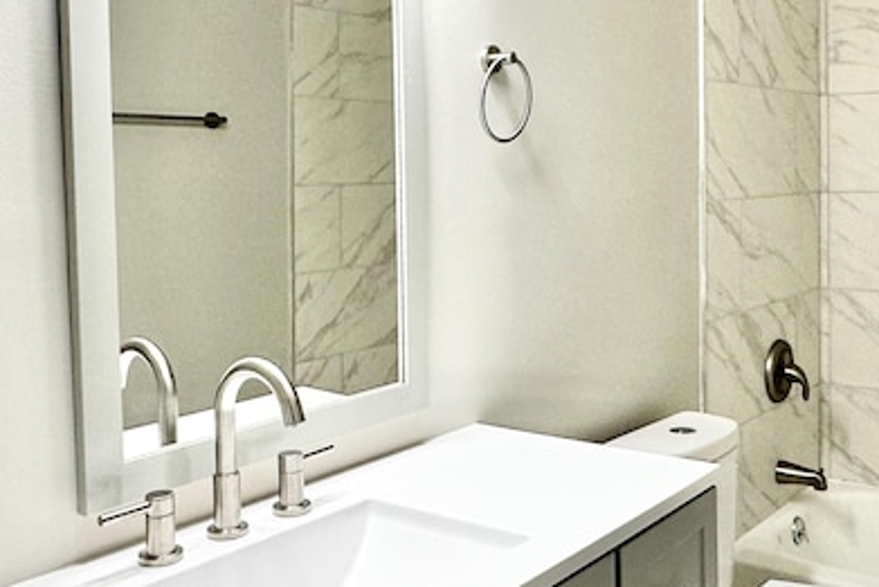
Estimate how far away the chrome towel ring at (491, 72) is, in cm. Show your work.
Edges: (499, 46), (499, 145)
True size ≈ 17.6 cm
Apparent size = 145 - 46 = 99 px
Focal length ≈ 1010 px
Distance from the camera = focal length * true size / apparent size = 1010 * 17.6 / 99 = 179.6 cm
